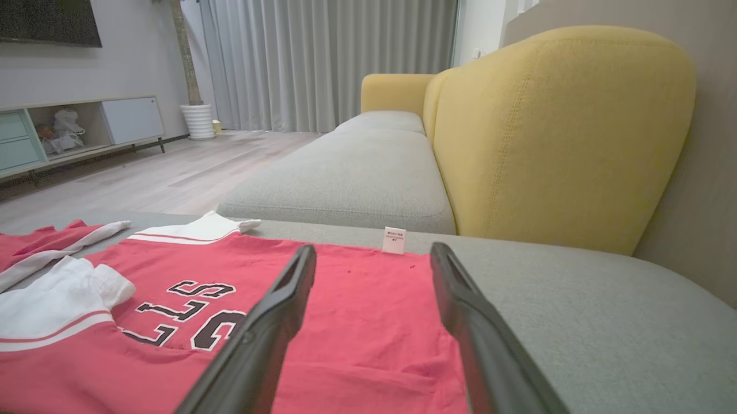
(1) Is the spot at pixel x=215, y=222 more remote from the camera than the cloth at x=357, y=305?
Solution: Yes
